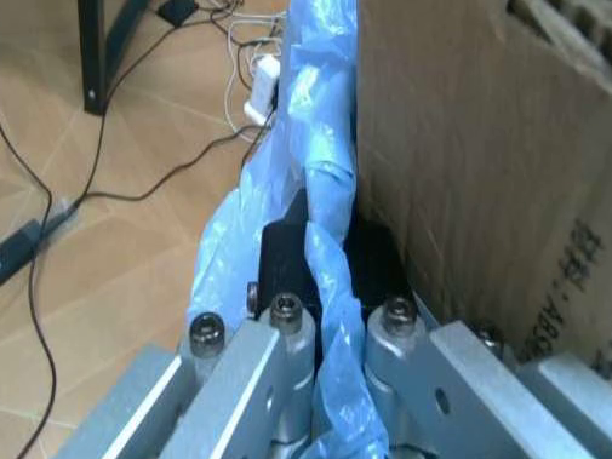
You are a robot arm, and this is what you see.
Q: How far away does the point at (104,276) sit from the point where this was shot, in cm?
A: 91.0 centimeters
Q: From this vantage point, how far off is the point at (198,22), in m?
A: 1.517 meters
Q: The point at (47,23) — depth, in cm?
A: 124.8 centimeters
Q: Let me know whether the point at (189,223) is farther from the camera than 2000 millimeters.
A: no
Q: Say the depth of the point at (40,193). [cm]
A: 95.4 centimeters
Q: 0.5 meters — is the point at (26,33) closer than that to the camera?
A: no
